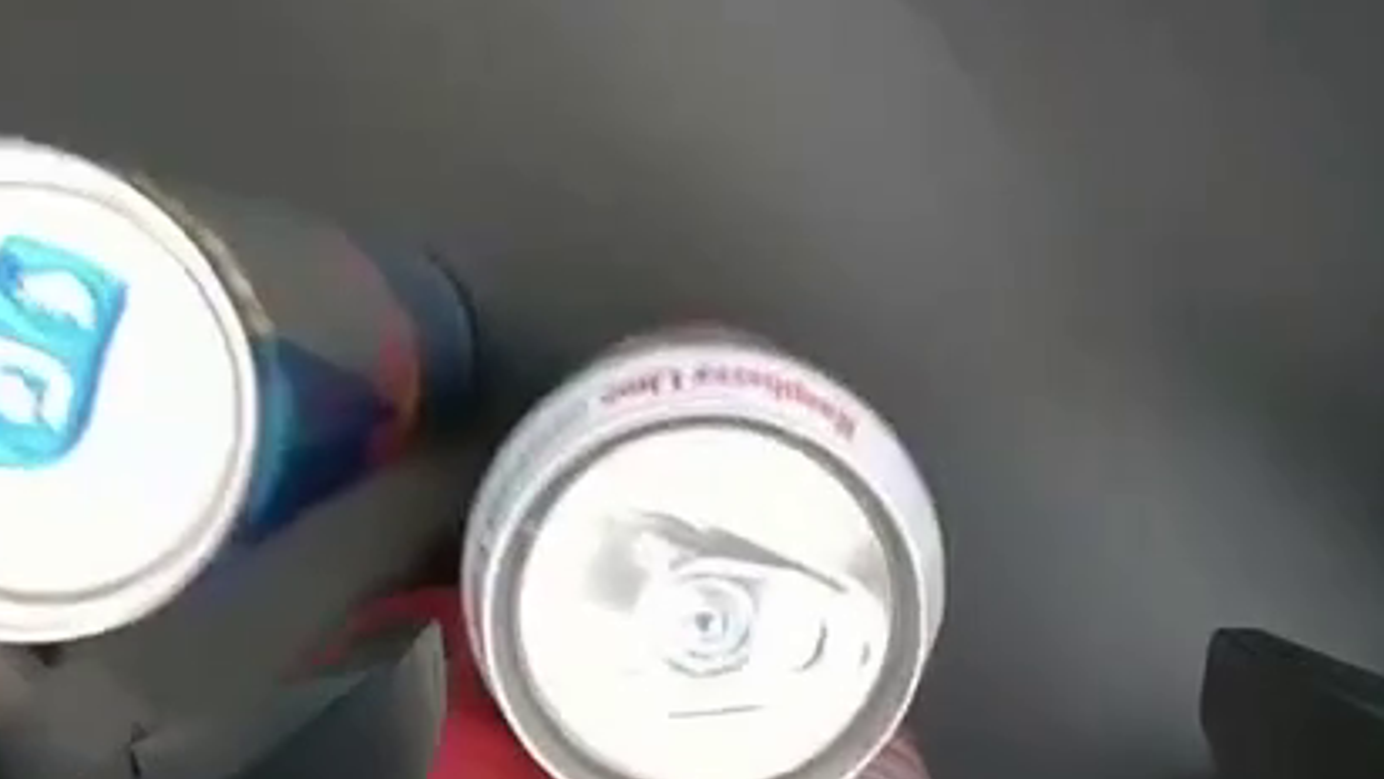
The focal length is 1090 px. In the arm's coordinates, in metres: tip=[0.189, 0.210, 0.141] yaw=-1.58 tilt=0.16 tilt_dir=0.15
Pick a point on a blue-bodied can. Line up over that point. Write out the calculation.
Blue-bodied can: at (38, 411)
Spot straight below the gripper: (814, 568)
Error right in the image ~ -0.087 m
Error up in the image ~ 0.022 m
Image right, in the arm's axes = (cos(yaw), sin(yaw)) = (cos(-1.58), sin(-1.58)) = (-0.009, -1.000)
Image up, in the arm's axes = (-sin(yaw), cos(yaw)) = (1.000, -0.009)
Move = error right * image right + error up * image up = -0.087 * (-0.009, -1.000) + 0.022 * (1.000, -0.009) = (0.023, 0.087) m
New position = tip + move = (0.189, 0.210) + (0.023, 0.087) = (0.212, 0.297) m
Distance to move = sqrt(0.023**2 + 0.087**2) = 0.090 m
Lined up to begin with (within 0.02 m)? 0.090 >= 0.02, so no
